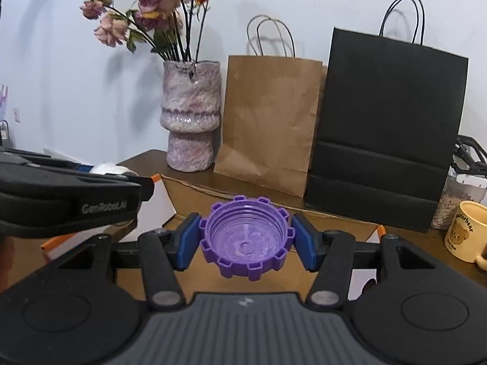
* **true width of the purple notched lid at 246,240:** 0.047 meters
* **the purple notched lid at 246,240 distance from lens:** 0.143 meters
